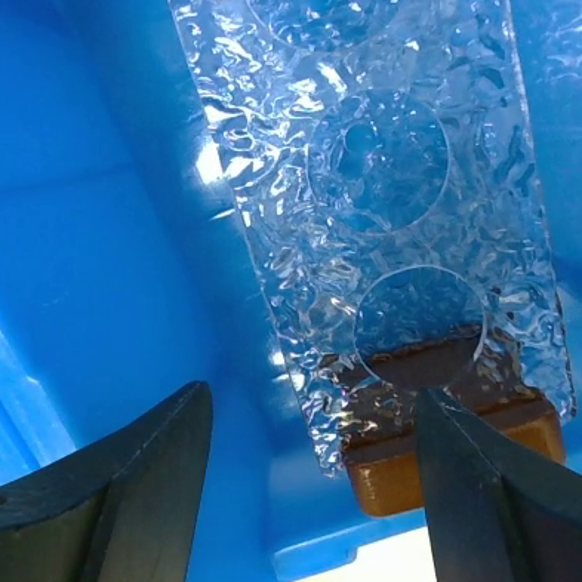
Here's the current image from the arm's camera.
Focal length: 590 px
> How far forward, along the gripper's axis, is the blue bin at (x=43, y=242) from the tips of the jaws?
2.6 centimeters
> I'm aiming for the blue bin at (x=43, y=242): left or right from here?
left
